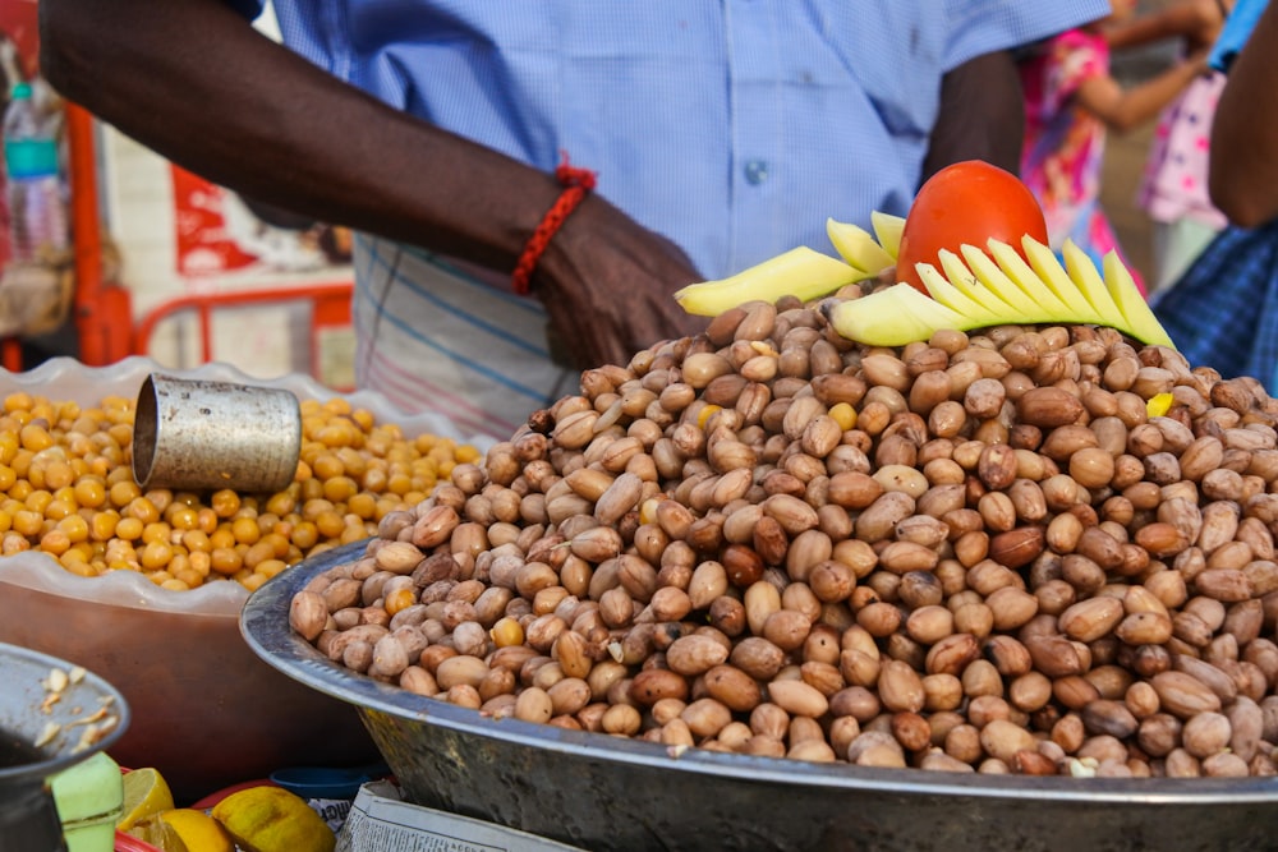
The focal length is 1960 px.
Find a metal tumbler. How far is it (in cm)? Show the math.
Position in the image: (215, 436)
Opposite edges: (133, 429), (300, 441)
Apparent size = √((300 - 133)² + (441 - 429)²) = 167 px
Real size ≈ 7.7 cm
Depth = focal length · real size / apparent size = 1960 · 7.7 / 167 = 90.4 cm
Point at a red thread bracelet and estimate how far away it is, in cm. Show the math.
Position in the image: (552, 221)
Opposite edges: (515, 291), (580, 169)
Apparent size = √((580 - 515)² + (291 - 169)²) = 138 px
Real size ≈ 7.1 cm
Depth = focal length · real size / apparent size = 1960 · 7.1 / 138 = 100.8 cm
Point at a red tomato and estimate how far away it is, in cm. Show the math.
Position in the image: (966, 215)
Opposite edges: (901, 242), (1029, 189)
Apparent size = √((1029 - 901)² + (242 - 189)²) = 139 px
Real size ≈ 5.6 cm
Depth = focal length · real size / apparent size = 1960 · 5.6 / 139 = 79.0 cm
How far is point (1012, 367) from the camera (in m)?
0.750
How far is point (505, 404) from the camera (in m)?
1.140
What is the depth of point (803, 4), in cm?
108.8
